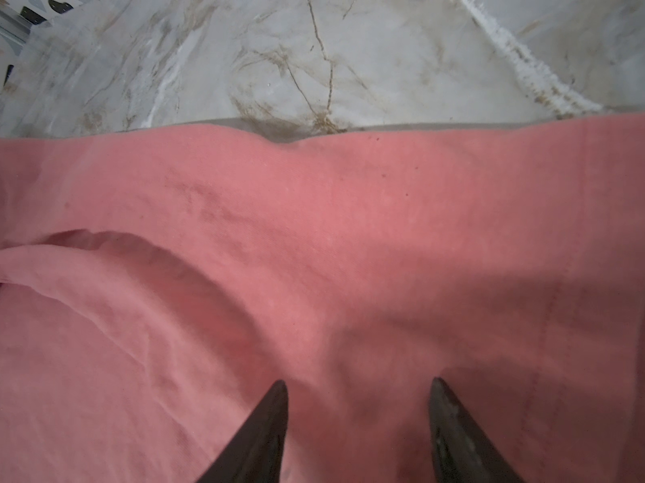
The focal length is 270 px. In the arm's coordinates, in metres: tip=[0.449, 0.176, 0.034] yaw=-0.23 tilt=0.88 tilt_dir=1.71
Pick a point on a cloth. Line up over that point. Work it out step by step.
Cloth: at (207, 262)
Going straight down, the gripper lands at: (367, 388)
Offset right in the picture ≈ -0.090 m
Offset up in the picture ≈ 0.054 m
Picture right, in the arm's axes = (cos(yaw), sin(yaw)) = (cos(-0.23), sin(-0.23)) = (0.974, -0.228)
Picture up, in the arm's axes = (-sin(yaw), cos(yaw)) = (0.228, 0.974)
Move = offset right · picture right + offset up · picture up = -0.090 · (0.974, -0.228) + 0.054 · (0.228, 0.974) = (-0.075, 0.073) m
New position = tip + move = (0.449, 0.176) + (-0.075, 0.073) = (0.374, 0.249) m
Distance to move = √((-0.075)² + 0.073²) = 0.105 m
Lined up to begin with (within 0.02 m)? 0.105 ≥ 0.02, so no
